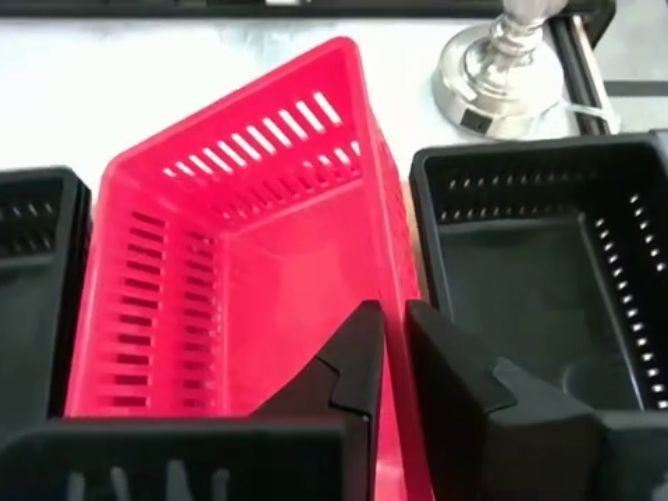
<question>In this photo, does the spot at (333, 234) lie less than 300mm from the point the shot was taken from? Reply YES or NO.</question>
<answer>YES</answer>
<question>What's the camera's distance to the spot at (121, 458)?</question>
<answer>3.9cm</answer>
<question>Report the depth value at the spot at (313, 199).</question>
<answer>21.7cm</answer>
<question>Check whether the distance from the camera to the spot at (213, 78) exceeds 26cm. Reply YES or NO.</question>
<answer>YES</answer>
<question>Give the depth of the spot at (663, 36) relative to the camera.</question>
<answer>150.5cm</answer>
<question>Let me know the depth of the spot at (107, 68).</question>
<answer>48.9cm</answer>
